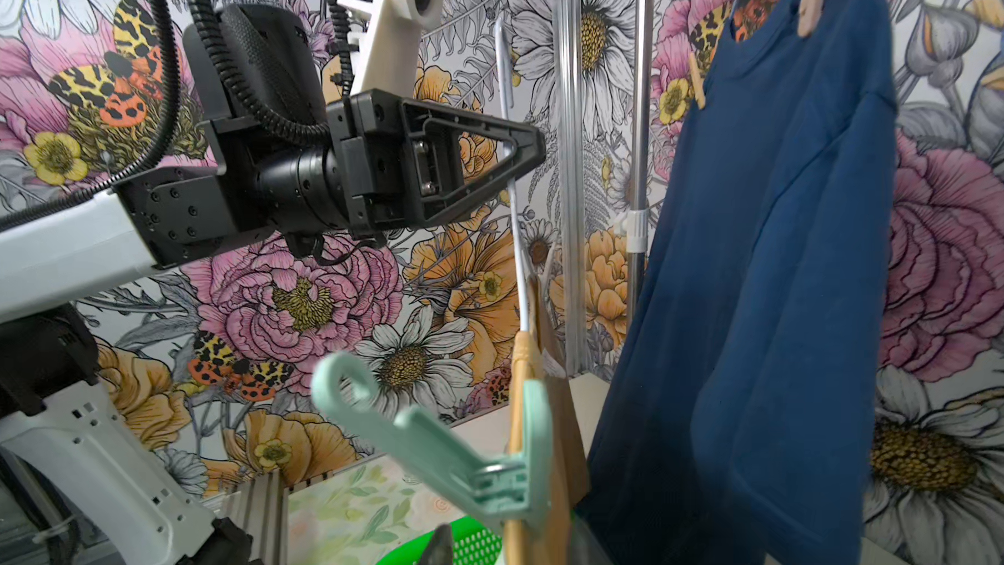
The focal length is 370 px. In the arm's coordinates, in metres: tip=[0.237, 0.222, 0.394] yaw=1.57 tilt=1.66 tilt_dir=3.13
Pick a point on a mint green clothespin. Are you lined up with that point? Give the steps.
Mint green clothespin: pixel (499, 486)
Spot straight below the gripper: (512, 538)
Offset right in the picture ≈ -0.002 m
Offset up in the picture ≈ 0.002 m
Picture right, in the arm's axes = (cos(yaw), sin(yaw)) = (cos(1.57), sin(1.57)) = (0.001, 1.000)
Picture up, in the arm's axes = (-sin(yaw), cos(yaw)) = (-1.000, 0.001)
Move = offset right · picture right + offset up · picture up = -0.002 · (0.001, 1.000) + 0.002 · (-1.000, 0.001) = (-0.002, -0.002) m
New position = tip + move = (0.237, 0.222) + (-0.002, -0.002) = (0.235, 0.220) m
Length of the move = √((-0.002)² + (-0.002)²) = 0.003 m
Lined up (within 0.02 m)? 0.003 < 0.02, so yes
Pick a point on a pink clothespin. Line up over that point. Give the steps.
Pink clothespin: pixel (810, 10)
Spot straight below the gripper: (512, 538)
Offset right in the picture ≈ 0.167 m
Offset up in the picture ≈ 0.165 m
Picture right, in the arm's axes = (cos(yaw), sin(yaw)) = (cos(1.57), sin(1.57)) = (0.001, 1.000)
Picture up, in the arm's axes = (-sin(yaw), cos(yaw)) = (-1.000, 0.001)
Move = offset right · picture right + offset up · picture up = 0.167 · (0.001, 1.000) + 0.165 · (-1.000, 0.001) = (-0.165, 0.167) m
New position = tip + move = (0.237, 0.222) + (-0.165, 0.167) = (0.072, 0.389) m
Length of the move = √((-0.165)² + 0.167²) = 0.235 m
Lined up already (within 0.02 m)? 0.235 ≥ 0.02, so no
